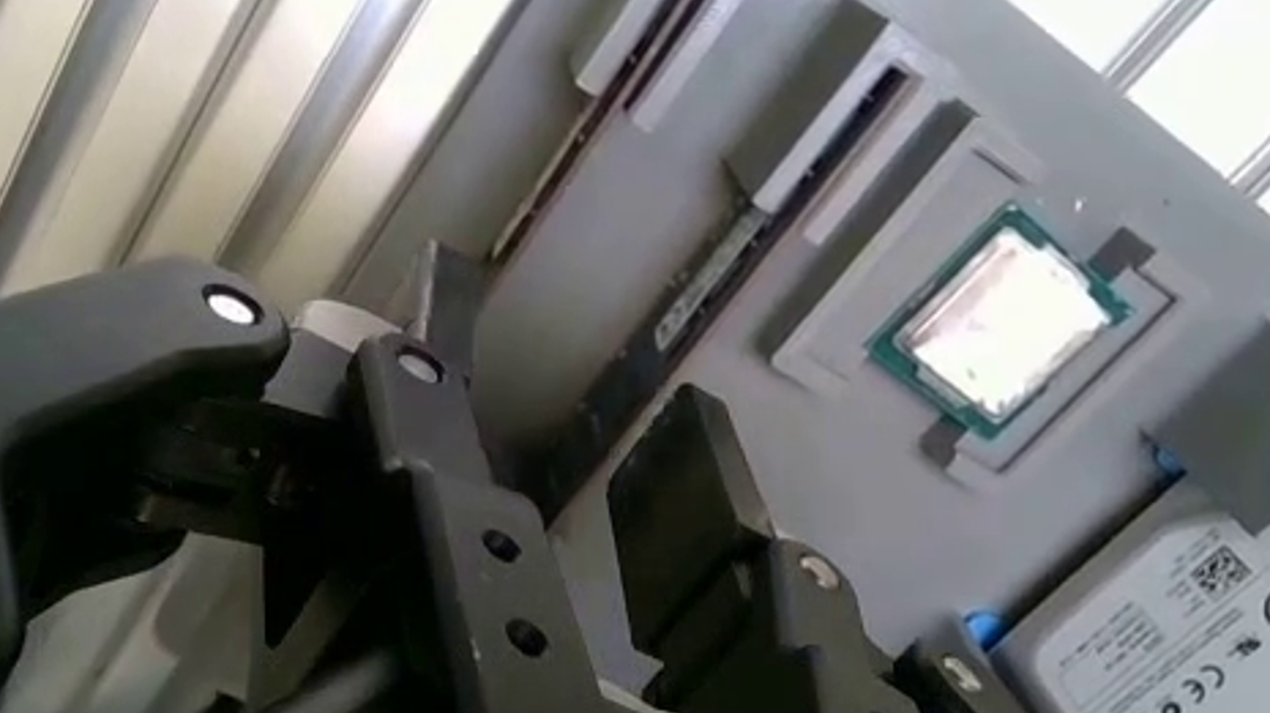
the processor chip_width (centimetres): 3.6
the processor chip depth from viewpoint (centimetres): 20.5
